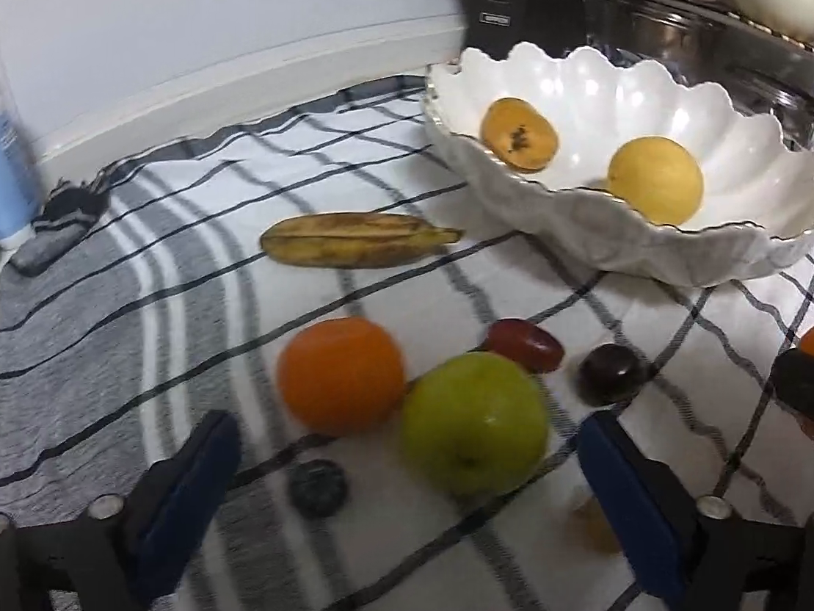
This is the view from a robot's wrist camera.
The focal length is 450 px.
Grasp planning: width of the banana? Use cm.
2.8
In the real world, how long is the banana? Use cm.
10.4
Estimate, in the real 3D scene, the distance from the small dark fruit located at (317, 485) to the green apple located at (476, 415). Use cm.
6.0
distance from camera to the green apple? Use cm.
12.5
